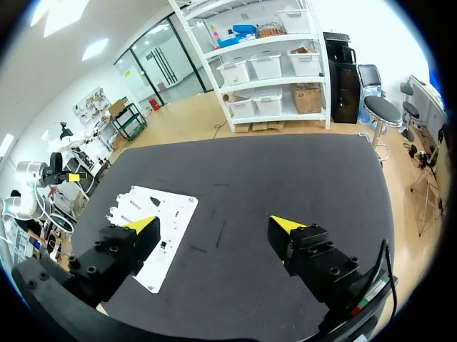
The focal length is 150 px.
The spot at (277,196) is 0.000m above the table.
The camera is 0.280m above the table.
